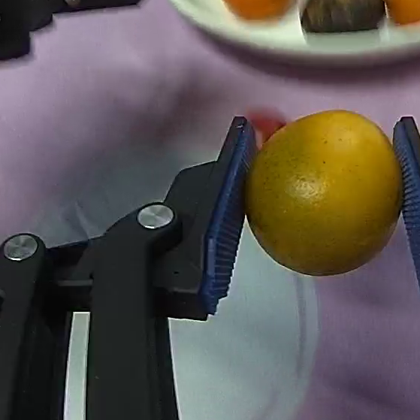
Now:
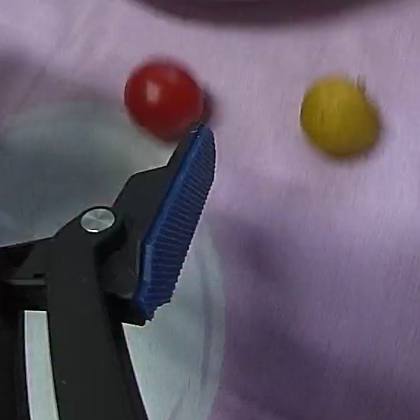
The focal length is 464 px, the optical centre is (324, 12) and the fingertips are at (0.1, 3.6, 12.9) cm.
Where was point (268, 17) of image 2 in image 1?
[347, 78]
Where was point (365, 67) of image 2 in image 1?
out of view
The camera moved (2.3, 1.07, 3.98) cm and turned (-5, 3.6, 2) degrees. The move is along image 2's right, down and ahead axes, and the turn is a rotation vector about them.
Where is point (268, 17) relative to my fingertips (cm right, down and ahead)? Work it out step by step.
Match in image 1: (347, 78)
Lens distortion: small
Without the rotation = (347, 78) rotated by (5, -3.6, -2) degrees = (319, 37)
Disparity in x = 319 - 268 = 51 px
Pixels from centre = 319 - 324 = -5 px
Depth = (focal length · move right - pixels from centre · move ahead) / disparity = (464 · 2.3 - (-5) · 3.98) / 51 = (1067.2 - (-19.9)) / 51 = 1087.1 / 51 = 21.3 cm
Right of the camera = (x - centre x) · depth / focal length = (268 - 324) · 21.3 / 464 = -2.6 cm
Down from the camera = (y - centre y) · depth / focal length = (17 - 12) · 21.3 / 464 = 0.2 cm
From the fingertips = (right, down, depth) - fingertips = (-2.6, 0.2, 21.3) - (0.1, 3.6, 12.9) = (-2.7, -3.4, 8.4) cm
Between the fingers? no
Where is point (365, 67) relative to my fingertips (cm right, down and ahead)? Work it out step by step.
Match in image 1: out of view, so can't triangulate
Depth ≈ 18.5 cm
Right of the camera = (x - centre x) · depth / focal length = (365 - 324) · 18.5 / 464 = 1.6 cm
Down from the camera = (y - centre y) · depth / focal length = (67 - 12) · 18.5 / 464 = 2.2 cm
From the fingertips = (right, down, depth) - fingertips = (1.6, 2.2, 18.5) - (0.1, 3.6, 12.9) = (1.5, -1.4, 5.6) cm
Between the fingers? no
